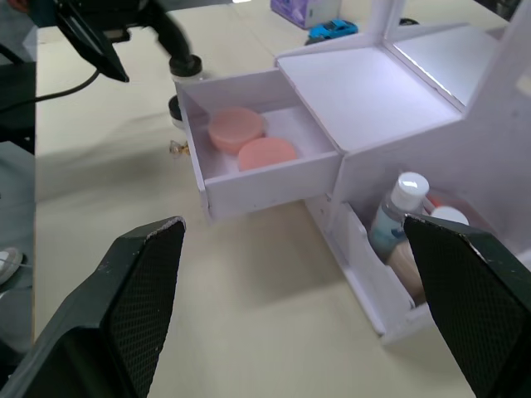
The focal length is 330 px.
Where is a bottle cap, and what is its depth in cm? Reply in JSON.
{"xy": [411, 186], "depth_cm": 23.9}
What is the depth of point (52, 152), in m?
0.421
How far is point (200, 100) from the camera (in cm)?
33.6
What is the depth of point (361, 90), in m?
0.312
